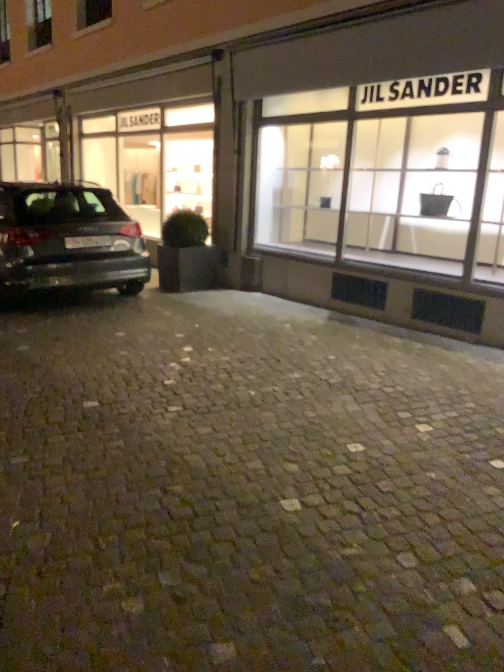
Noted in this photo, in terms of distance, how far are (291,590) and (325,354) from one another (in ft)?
9.15

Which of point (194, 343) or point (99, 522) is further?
point (194, 343)

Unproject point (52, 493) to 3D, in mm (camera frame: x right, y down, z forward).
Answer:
(-926, 769, 2631)

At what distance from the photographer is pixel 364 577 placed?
209 centimetres

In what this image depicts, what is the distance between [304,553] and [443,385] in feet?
7.23

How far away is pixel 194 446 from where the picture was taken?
3109 millimetres

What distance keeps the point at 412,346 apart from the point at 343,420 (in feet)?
5.65

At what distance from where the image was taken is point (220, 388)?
396 cm

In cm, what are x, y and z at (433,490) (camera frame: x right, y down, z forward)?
(87, 77, 268)

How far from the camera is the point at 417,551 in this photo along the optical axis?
88.0 inches

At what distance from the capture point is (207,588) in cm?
202

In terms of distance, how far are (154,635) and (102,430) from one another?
1617 millimetres

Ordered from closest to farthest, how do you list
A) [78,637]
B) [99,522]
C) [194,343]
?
[78,637] → [99,522] → [194,343]

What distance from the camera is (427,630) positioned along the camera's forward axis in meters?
1.83

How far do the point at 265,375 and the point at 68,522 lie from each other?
6.80 feet

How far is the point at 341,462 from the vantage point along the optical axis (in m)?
2.94

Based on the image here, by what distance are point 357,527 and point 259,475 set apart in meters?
0.60

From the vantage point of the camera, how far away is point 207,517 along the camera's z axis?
246cm

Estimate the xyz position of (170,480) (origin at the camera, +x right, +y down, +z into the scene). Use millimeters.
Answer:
(-392, 740, 2752)

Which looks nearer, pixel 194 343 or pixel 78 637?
pixel 78 637

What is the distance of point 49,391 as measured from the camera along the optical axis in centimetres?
387

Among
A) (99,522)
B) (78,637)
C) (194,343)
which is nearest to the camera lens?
(78,637)
